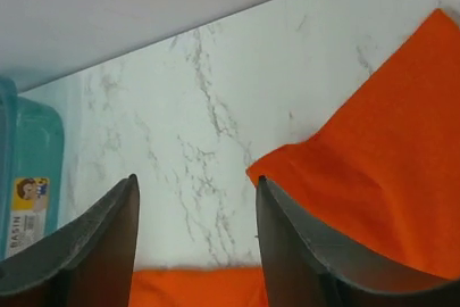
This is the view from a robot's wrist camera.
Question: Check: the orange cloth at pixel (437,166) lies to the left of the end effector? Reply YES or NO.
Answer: NO

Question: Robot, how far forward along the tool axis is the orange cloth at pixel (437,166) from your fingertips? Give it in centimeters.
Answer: The axial distance from the jaws to the orange cloth at pixel (437,166) is 5.8 cm.

